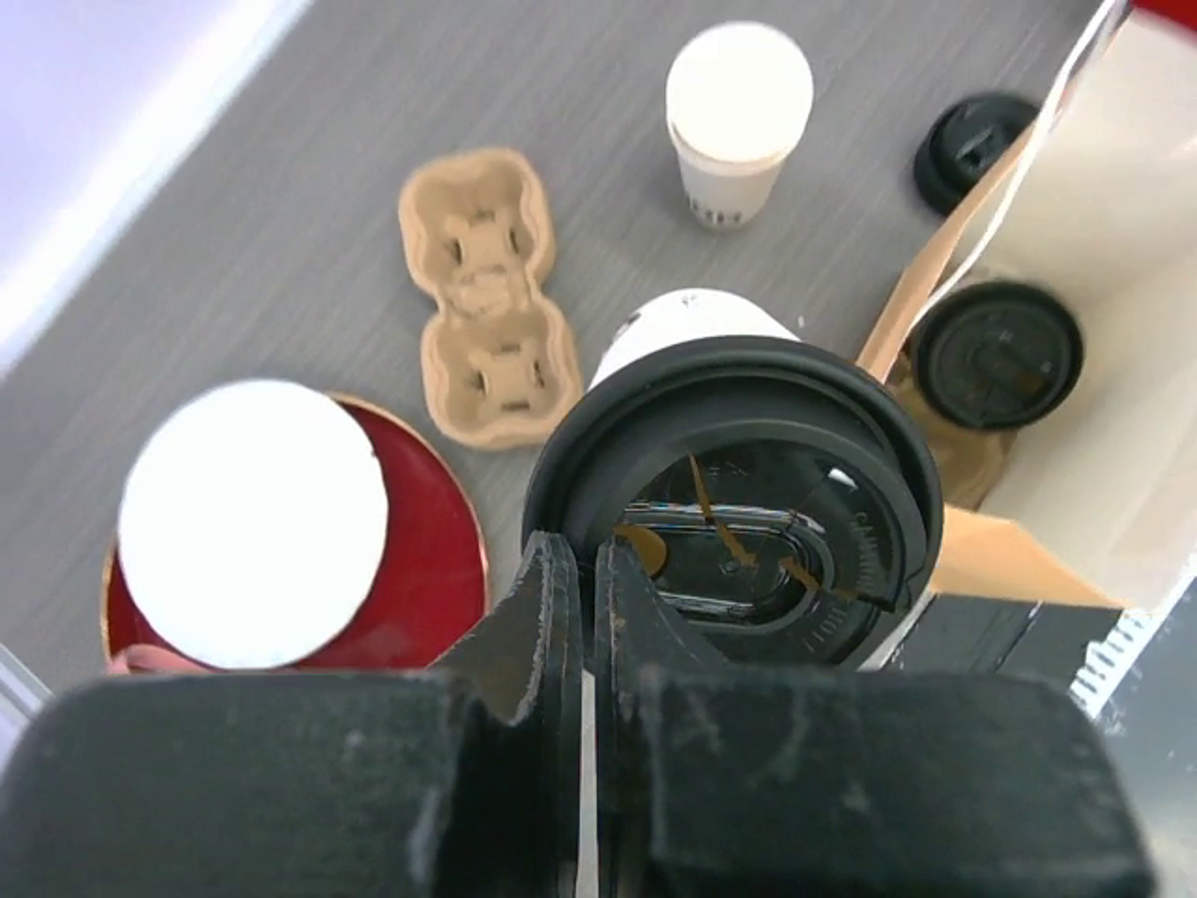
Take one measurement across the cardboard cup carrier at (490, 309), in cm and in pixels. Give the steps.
Actual span ≈ 21.6 cm
Opposite edges: (464, 154), (513, 446)
Span in pixels = √((513 − 464)² + (446 − 154)²) = 296 px
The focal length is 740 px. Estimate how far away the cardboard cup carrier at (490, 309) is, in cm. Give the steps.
Depth = focal length × actual span ÷ span in pixels = 740 × 21.6 ÷ 296 = 54.0 cm
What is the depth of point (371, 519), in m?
0.52
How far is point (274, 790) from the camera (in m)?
0.03
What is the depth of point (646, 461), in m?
0.14
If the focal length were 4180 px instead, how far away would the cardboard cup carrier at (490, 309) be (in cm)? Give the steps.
Depth = focal length × actual span ÷ span in pixels = 4180 × 21.6 ÷ 296 = 305.0 cm
